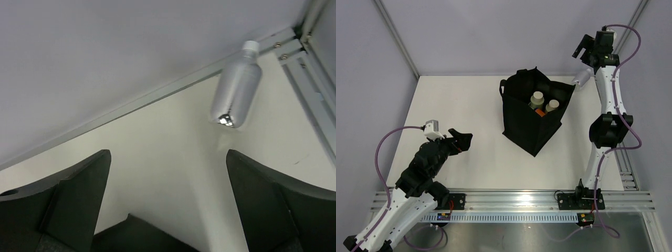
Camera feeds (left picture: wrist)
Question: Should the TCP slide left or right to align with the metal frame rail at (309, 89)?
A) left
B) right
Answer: B

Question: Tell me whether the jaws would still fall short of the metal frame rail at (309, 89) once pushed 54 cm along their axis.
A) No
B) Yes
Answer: A

